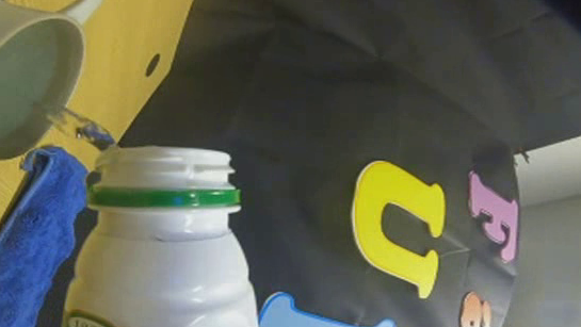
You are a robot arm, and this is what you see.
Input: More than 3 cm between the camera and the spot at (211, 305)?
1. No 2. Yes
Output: 2
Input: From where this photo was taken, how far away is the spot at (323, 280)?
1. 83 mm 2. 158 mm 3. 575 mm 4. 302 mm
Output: 3
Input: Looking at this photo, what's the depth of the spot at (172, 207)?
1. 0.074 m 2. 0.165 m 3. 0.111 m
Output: 1
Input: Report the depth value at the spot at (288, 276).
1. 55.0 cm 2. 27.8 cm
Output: 1
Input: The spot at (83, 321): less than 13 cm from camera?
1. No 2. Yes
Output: 2
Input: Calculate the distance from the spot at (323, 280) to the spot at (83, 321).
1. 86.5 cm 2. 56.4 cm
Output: 2
